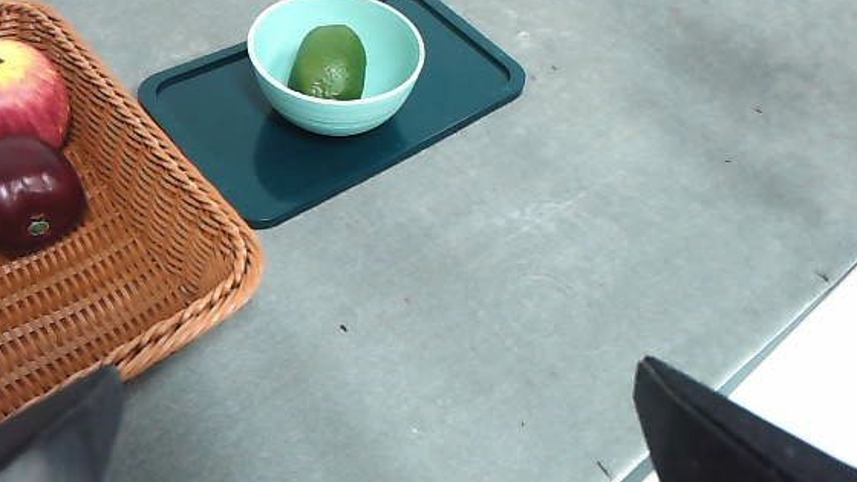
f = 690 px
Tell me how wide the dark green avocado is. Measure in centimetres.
4.9 centimeters

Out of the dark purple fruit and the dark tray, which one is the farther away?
The dark tray

